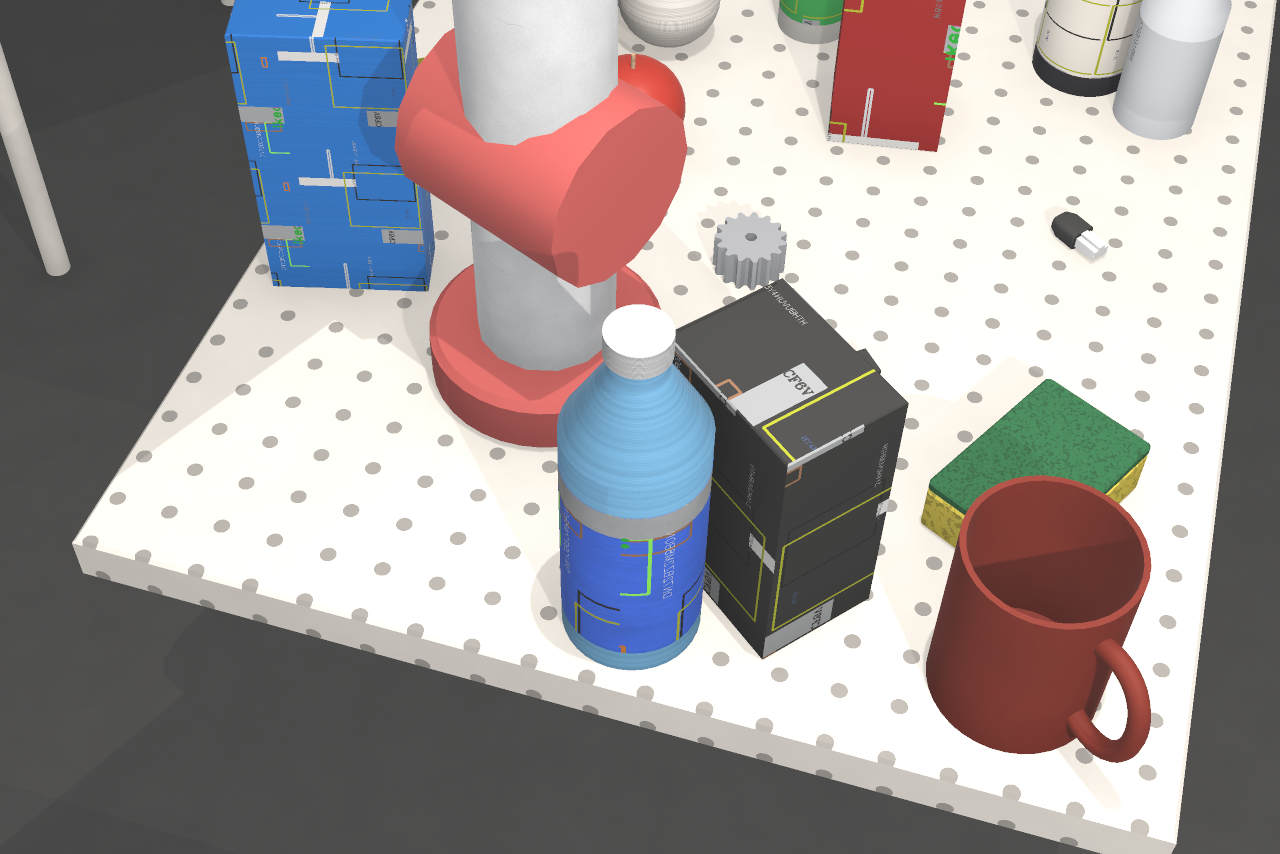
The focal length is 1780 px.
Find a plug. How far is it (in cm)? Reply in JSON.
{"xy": [1078, 235], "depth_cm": 104.0}
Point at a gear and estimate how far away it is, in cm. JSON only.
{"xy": [749, 250], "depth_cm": 101.1}
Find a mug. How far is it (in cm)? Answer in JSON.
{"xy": [1026, 659], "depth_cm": 77.1}
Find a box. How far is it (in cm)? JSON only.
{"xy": [331, 141], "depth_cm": 93.1}
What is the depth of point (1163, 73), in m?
1.076
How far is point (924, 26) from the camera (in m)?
1.032
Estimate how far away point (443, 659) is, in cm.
87.5
